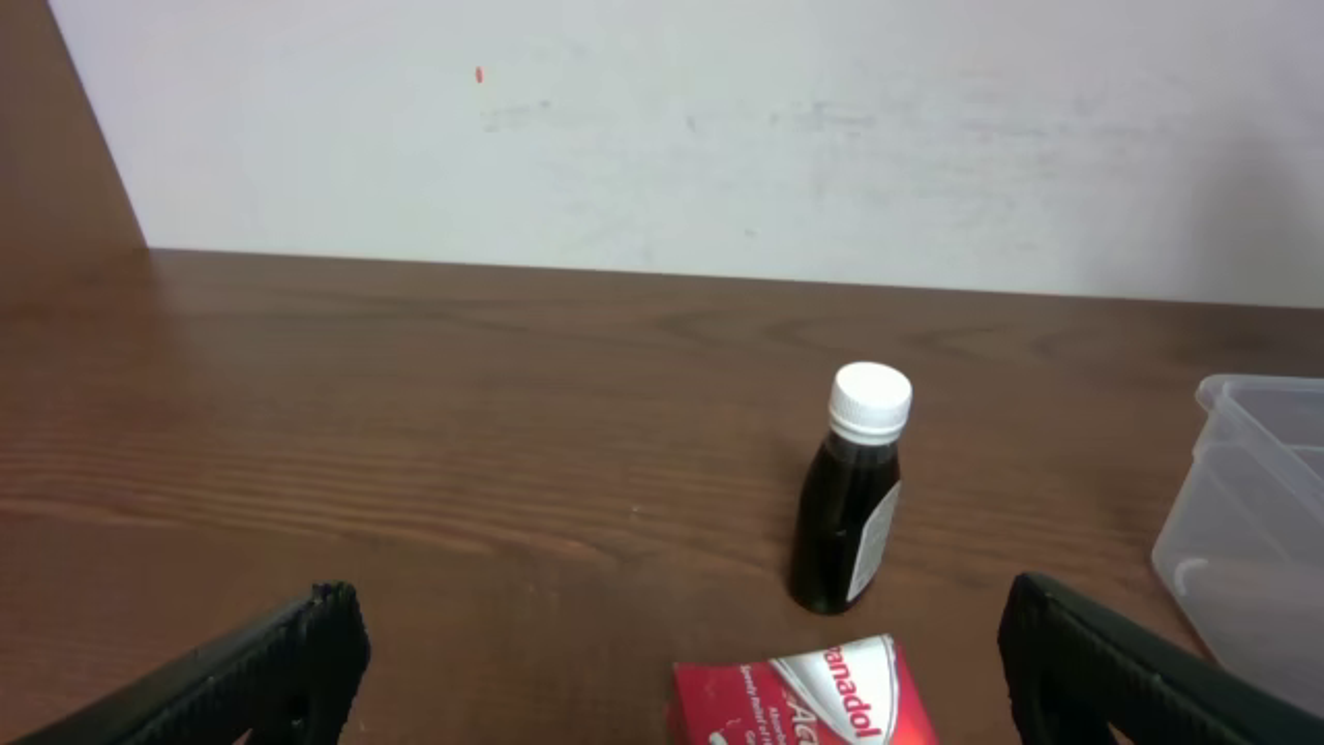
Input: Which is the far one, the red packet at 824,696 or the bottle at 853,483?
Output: the bottle
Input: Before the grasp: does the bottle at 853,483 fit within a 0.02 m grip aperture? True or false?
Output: false
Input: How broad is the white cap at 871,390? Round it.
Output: about 3 cm
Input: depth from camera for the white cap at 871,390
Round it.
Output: about 26 cm
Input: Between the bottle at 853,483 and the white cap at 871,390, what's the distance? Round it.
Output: about 4 cm
